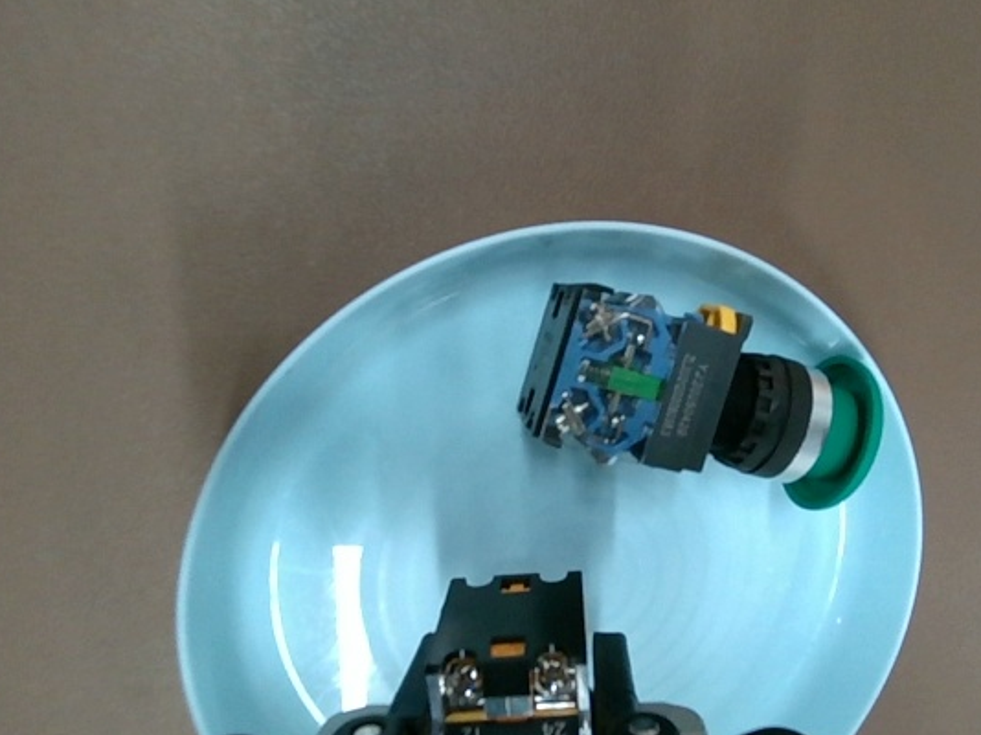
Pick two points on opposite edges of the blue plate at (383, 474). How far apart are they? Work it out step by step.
Physical span ≈ 17.1 cm
Opposite edges: (203, 491), (918, 486)
Span in pixels = √((918 − 203)² + (491 − 486)²) = 715 px
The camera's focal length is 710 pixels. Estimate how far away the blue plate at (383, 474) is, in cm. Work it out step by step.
Distance from the camera = focal length × physical span / span in pixels = 710 × 17.1 / 715 = 17.0 cm
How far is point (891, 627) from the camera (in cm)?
20.0
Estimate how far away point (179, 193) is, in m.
0.150
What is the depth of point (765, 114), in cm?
17.4
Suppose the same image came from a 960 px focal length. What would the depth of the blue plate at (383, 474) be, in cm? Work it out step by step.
Distance from the camera = focal length × physical span / span in pixels = 960 × 17.1 / 715 = 23.0 cm
